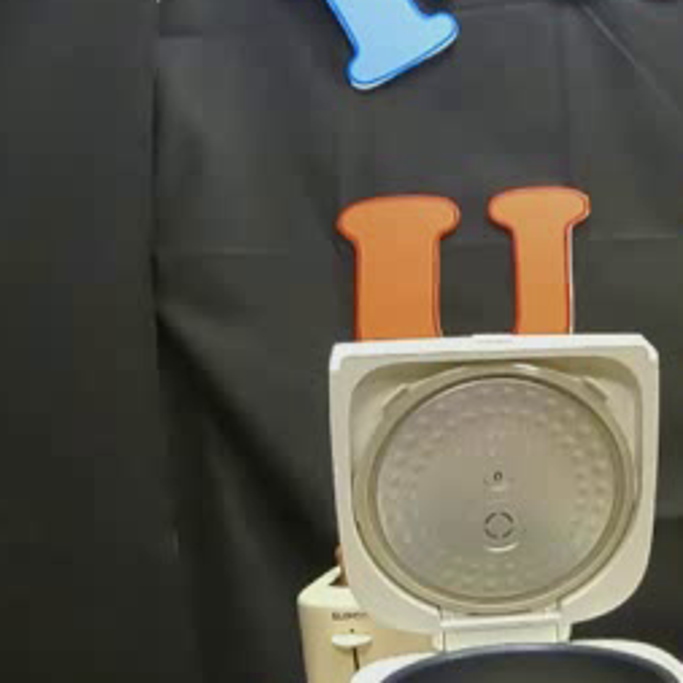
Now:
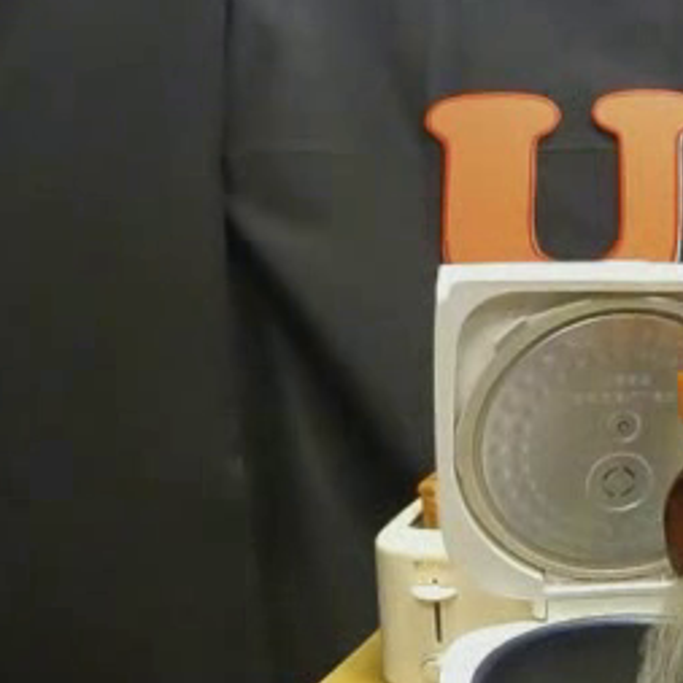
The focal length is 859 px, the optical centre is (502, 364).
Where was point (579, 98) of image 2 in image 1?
[476, 198]
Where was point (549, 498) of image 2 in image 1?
[439, 542]
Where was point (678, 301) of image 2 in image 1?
[544, 366]
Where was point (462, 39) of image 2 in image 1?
[370, 146]
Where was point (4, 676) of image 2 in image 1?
out of view
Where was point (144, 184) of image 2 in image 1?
[83, 281]
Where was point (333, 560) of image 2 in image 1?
[265, 628]
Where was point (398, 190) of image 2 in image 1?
[314, 288]
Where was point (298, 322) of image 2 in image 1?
[226, 408]
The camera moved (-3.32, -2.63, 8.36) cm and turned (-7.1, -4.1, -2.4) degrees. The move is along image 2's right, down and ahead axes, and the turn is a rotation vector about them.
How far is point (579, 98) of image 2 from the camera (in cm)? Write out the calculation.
In image 1: (476, 198)
Lens distortion: too large to triangulate
Depth by eye ≈ 92.9 cm
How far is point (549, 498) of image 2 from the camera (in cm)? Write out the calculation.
In image 1: (439, 542)
Lens distortion: too large to triangulate
Depth by eye ≈ 49.0 cm
